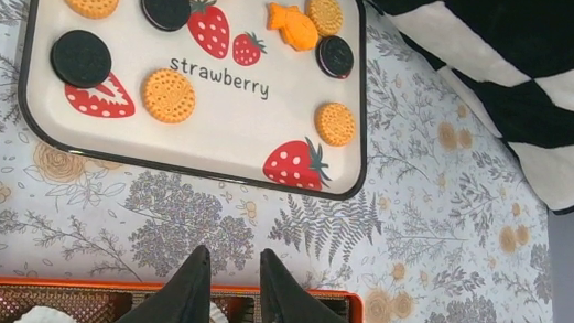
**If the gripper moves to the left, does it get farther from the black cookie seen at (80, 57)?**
no

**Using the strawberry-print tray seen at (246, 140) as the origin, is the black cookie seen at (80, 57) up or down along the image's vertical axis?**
up

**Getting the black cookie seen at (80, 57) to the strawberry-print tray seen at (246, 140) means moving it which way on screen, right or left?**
right

